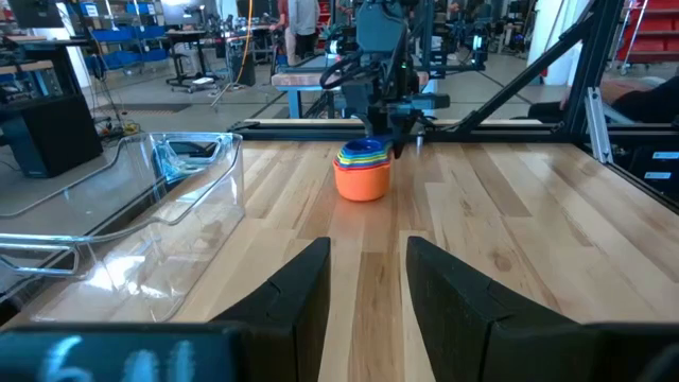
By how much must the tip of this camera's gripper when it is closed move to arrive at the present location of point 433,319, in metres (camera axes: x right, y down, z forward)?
(0.012, 0.012, -0.026)

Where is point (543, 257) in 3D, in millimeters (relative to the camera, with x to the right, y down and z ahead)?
(224, 70, 379)

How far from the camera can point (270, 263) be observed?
1.261 feet

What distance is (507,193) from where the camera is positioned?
517 mm

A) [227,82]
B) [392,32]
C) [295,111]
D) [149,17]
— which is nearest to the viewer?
[392,32]

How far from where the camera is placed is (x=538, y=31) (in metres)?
4.480

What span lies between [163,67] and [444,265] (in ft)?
19.125

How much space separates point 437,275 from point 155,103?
509.7cm

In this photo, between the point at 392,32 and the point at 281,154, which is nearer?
the point at 392,32

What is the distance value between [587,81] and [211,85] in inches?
195.36

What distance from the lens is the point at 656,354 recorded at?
3.6cm

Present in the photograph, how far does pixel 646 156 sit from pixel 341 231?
68.5 cm

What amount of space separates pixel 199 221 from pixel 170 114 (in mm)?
4150

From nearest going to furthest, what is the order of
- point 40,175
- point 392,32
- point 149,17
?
point 392,32 → point 40,175 → point 149,17

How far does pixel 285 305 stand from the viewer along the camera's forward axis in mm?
63

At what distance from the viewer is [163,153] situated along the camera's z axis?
50.0 cm

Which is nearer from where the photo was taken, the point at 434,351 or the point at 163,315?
the point at 434,351

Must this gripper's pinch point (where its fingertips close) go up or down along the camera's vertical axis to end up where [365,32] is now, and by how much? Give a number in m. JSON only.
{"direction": "up", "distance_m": 0.220}

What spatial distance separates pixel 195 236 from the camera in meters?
0.360

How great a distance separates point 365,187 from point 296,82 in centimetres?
145.8

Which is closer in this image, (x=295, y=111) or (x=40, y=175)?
(x=295, y=111)

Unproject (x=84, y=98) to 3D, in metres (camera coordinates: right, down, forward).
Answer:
(-2.385, -0.886, 3.150)

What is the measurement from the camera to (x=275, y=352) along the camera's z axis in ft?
0.150

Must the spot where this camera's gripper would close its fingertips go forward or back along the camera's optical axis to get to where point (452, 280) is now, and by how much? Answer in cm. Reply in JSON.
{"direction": "back", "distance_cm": 3.4}

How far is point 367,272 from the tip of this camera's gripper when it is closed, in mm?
265

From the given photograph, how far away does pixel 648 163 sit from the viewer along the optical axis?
698mm

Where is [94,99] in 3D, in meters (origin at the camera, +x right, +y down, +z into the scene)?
(-2.745, -1.052, 3.782)
